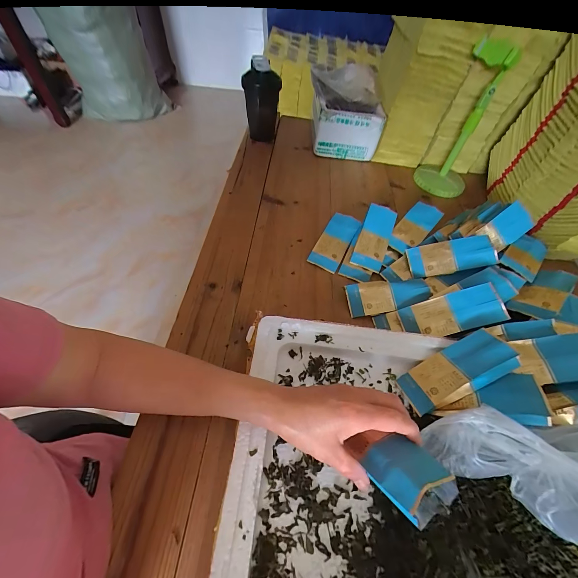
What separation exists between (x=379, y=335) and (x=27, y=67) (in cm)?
215.1

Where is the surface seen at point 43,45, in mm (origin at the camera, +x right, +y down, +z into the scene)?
(-1363, -1354, 1564)

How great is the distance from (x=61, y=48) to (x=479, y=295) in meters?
1.959

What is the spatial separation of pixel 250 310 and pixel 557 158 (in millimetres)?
619

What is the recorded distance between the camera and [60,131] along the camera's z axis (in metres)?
1.645

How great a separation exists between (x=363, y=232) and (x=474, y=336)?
25.3 cm

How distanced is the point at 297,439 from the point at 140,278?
1.147 meters

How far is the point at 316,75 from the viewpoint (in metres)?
0.670

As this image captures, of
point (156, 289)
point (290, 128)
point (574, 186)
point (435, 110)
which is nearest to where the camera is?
point (574, 186)

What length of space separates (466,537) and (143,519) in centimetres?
31.1

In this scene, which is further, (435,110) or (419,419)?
(435,110)

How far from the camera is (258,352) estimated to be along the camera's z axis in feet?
1.149

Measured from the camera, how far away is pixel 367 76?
2.241 ft

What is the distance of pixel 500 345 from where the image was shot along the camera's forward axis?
0.321m

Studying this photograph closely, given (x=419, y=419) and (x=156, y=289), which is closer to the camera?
(x=419, y=419)

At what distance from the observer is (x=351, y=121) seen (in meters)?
0.676

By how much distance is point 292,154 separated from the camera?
0.720m

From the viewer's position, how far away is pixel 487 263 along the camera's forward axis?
0.450m

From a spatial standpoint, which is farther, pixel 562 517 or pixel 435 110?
pixel 435 110

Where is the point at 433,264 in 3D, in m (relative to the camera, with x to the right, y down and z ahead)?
(0.243, -0.042, 0.472)

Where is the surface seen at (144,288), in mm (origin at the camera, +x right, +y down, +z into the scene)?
(-604, -3, 1178)

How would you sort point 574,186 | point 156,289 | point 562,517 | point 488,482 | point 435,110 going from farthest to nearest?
point 156,289
point 435,110
point 574,186
point 488,482
point 562,517

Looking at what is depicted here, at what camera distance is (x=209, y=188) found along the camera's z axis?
4.458 ft
